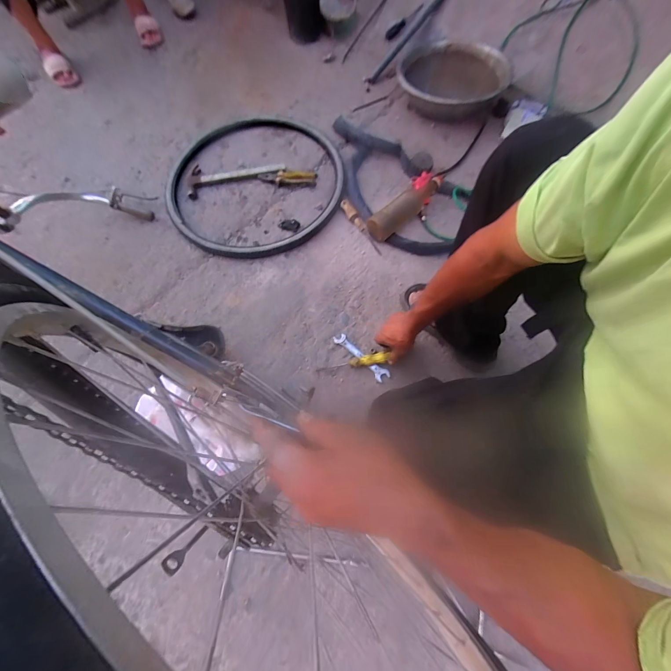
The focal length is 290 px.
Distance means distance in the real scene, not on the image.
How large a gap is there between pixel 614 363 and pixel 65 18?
94.47 inches

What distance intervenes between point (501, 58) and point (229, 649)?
6.287 feet

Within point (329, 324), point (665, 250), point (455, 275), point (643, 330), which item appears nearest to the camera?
point (665, 250)

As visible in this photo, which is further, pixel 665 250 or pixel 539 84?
pixel 539 84

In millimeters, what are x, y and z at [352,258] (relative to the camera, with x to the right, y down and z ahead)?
(53, -235, 870)

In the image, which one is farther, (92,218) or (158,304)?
(92,218)

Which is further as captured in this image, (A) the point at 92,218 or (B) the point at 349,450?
(A) the point at 92,218

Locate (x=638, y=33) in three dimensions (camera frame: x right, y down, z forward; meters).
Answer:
(1.104, -1.099, 1.041)

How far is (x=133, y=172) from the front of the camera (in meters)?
1.028

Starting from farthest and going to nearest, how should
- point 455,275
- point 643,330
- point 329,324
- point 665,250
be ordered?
point 329,324 > point 455,275 > point 643,330 > point 665,250

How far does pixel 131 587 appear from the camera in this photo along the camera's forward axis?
61.2cm

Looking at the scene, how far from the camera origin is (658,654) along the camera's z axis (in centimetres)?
19.8

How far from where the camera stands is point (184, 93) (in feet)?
3.955

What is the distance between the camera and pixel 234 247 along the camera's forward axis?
0.855m

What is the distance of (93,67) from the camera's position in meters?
1.190

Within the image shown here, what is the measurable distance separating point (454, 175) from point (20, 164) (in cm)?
156.5

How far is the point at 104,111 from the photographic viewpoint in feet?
3.809

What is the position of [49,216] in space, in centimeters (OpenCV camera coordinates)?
(-93.0, -38.9, 93.1)

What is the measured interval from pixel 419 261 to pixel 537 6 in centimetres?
122.4

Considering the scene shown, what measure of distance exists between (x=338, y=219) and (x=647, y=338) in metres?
0.805

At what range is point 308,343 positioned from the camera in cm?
77.2

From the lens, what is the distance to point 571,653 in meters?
0.208

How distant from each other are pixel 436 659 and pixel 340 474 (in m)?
0.703
